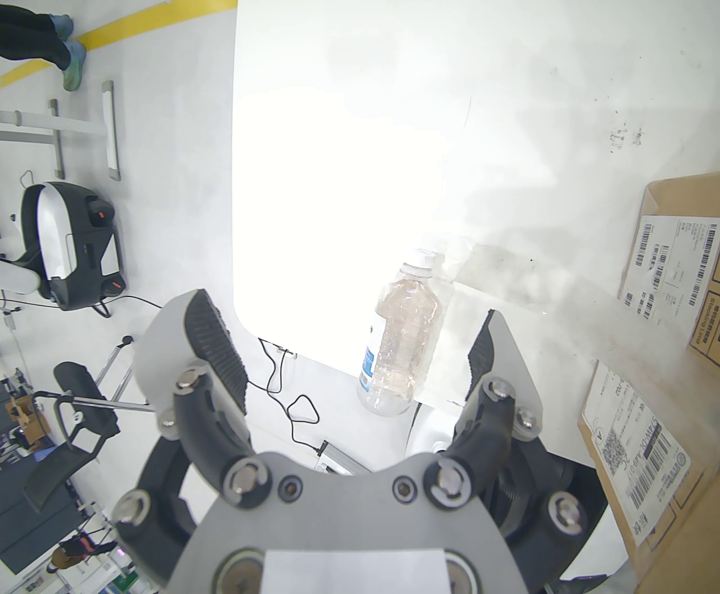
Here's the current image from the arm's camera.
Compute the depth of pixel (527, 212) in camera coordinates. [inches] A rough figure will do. 9 inches.
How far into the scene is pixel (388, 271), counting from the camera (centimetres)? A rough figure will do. 31 centimetres.
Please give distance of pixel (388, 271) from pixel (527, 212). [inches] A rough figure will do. 6 inches.
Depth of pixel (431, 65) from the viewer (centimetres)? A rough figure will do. 23 centimetres.
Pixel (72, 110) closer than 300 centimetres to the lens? Yes.
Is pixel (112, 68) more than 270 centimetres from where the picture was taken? No.
